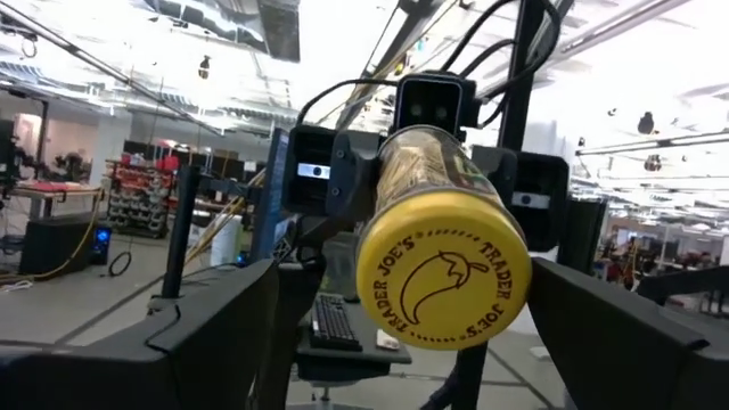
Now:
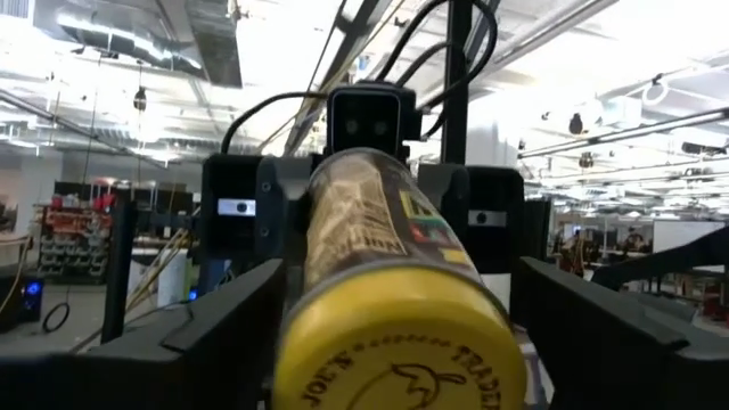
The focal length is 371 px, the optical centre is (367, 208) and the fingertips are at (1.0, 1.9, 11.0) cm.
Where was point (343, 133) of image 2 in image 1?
[408, 115]
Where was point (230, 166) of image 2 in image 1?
[311, 135]
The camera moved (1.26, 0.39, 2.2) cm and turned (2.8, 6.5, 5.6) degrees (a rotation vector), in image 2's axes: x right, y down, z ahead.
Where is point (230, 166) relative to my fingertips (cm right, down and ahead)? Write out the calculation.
Match in image 1: (311, 135)
Lens distortion: small
Without the rotation = (311, 135) rotated by (-2.8, -6.5, -5.6) degrees = (262, 160)
Shift in x = 262 - 230 = 32 px
Pixels from centre = 262 - 367 = -105 px
Depth = (focal length · move right - pixels from centre · move ahead) / shift = (371 · 1.26 - (-105) · 2.2) / 32 = (467.46 - (-231)) / 32 = 698.46 / 32 = 21.8 cm
Right of the camera = (x - centre x) · depth / focal length = (230 - 367) · 21.8 / 371 = -8.1 cm
Down from the camera = (y - centre y) · depth / focal length = (166 - 208) · 21.8 / 371 = -2.5 cm
Offset = (right, down, depth) - fingertips = (-8.1, -2.5, 21.8) - (1.0, 1.9, 11.0) = (-9.1, -4.4, 10.8) cm
Between the fingers? no
